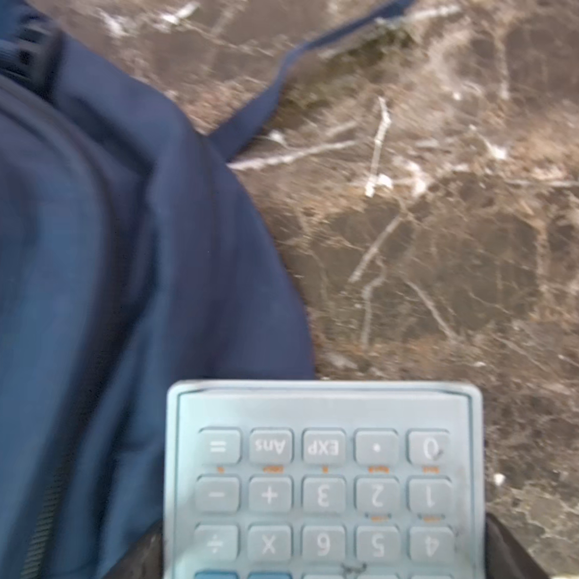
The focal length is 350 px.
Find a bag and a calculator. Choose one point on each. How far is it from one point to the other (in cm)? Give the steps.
Bag: pixel (10, 303), depth ≈ 11.6 cm
Calculator: pixel (322, 488), depth ≈ 8.1 cm
Offset in the image plane ≈ 11.1 cm
Depth offset = 11.6 - 8.1 = 3.5 cm
Distance = √(offset in the image plane² + depth offset²) = √(11.1² + 3.5²) = 11.6 cm
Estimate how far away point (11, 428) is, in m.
0.11
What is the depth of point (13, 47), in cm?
18.5
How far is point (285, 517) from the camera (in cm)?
8.1
